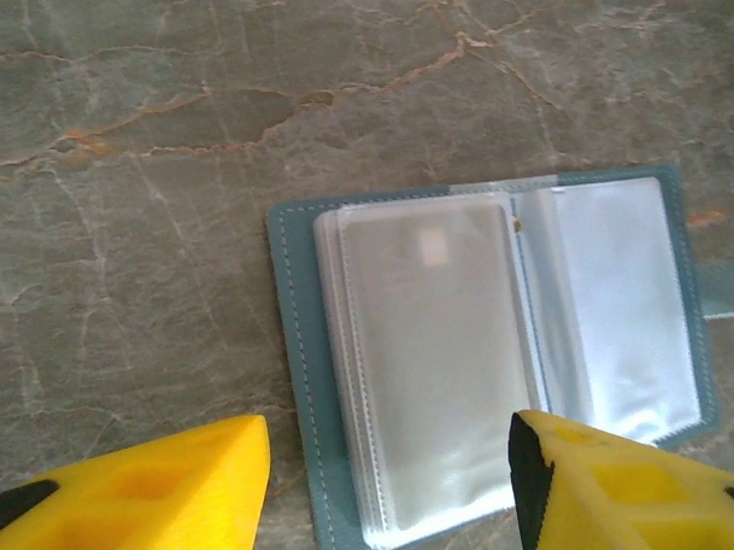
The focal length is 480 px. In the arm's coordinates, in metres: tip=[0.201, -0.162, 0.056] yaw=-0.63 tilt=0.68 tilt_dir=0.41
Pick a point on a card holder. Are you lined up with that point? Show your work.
Card holder: pixel (480, 308)
Spot straight below the gripper: (334, 405)
Error right in the image ≈ 0.044 m
Error up in the image ≈ 0.027 m
Image right, in the arm's axes = (cos(yaw), sin(yaw)) = (cos(-0.63), sin(-0.63)) = (0.808, -0.589)
Image up, in the arm's axes = (-sin(yaw), cos(yaw)) = (0.589, 0.808)
Move = error right × image right + error up × image up = 0.044 × (0.808, -0.589) + 0.027 × (0.589, 0.808) = (0.051, -0.004) m
Target = tip + move = (0.201, -0.162) + (0.051, -0.004) = (0.252, -0.166) m
Length of the move = √(0.051² + (-0.004)²) = 0.051 m
Lined up (within 0.02 m)? 0.051 ≥ 0.02, so no
